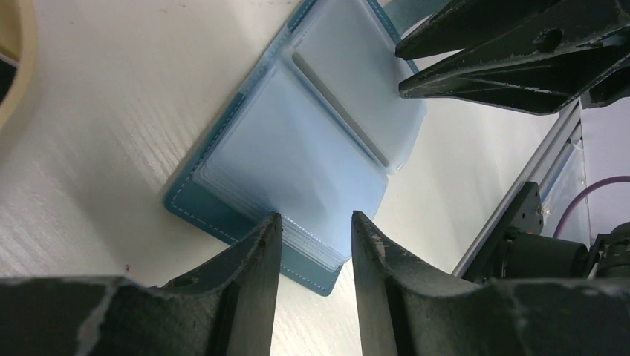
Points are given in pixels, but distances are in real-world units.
Question: Distance between the spot at column 211, row 24 and the spot at column 396, row 285 please
Use a full sentence.
Answer: The spot at column 211, row 24 and the spot at column 396, row 285 sit about 12.5 cm from each other.

Question: Need to know how much deeper the spot at column 487, row 211 is than the spot at column 33, row 106. Use a full sentence.
Answer: The depth gap between the spot at column 33, row 106 and the farther spot at column 487, row 211 is 20.8 cm.

Question: Please report the distance between the lens and the spot at column 211, row 24. Use a full sentence.
Answer: The image puts the spot at column 211, row 24 at a depth of 13.3 cm.

Question: Which has the larger depth value, the spot at column 574, row 166 or the spot at column 396, row 285? Use a full sentence.
Answer: Between the spot at column 574, row 166 and the spot at column 396, row 285, the object deeper in the scene is the spot at column 574, row 166.

Question: Which of the spot at column 132, row 319 or the spot at column 404, row 217 is the shorter distance from the camera? Use a full sentence.
Answer: Comparing the spot at column 132, row 319 with the spot at column 404, row 217, the nearer to the camera is the spot at column 132, row 319.

